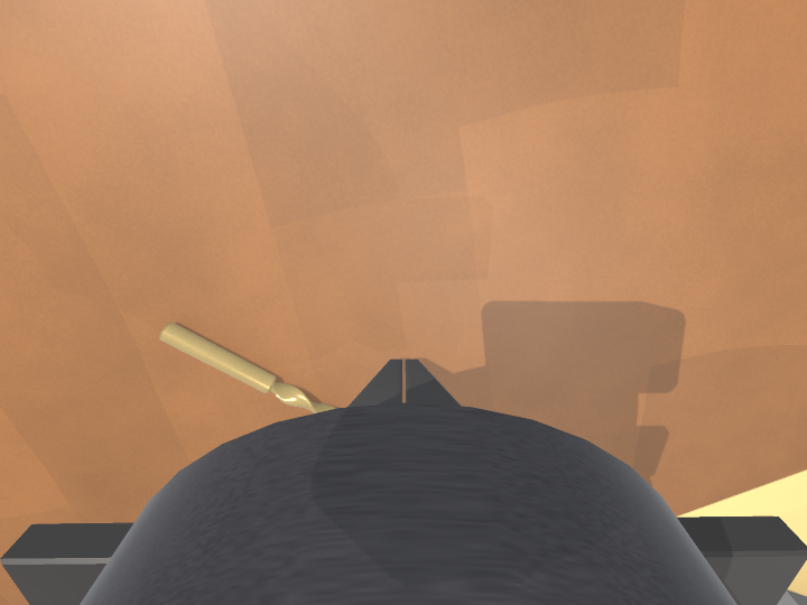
Shift needed to aim at the drill bit, excluding any forward motion? Answer in metres. Answer: In the plane at right angles to the fingers, the tool must move to align with the drill bit by 0.047 meters left and 0.000 meters down.
To point directly at point (x=334, y=45), which way does the arm need to shift in the wrist camera view, upward or downward? Answer: Per the wrist feed, pointing the jaws at point (x=334, y=45) needs a move up.
Left or right: which way must the jaws travel to line up with point (x=651, y=332)? Answer: Relative to the gripper, point (x=651, y=332) is on the right.
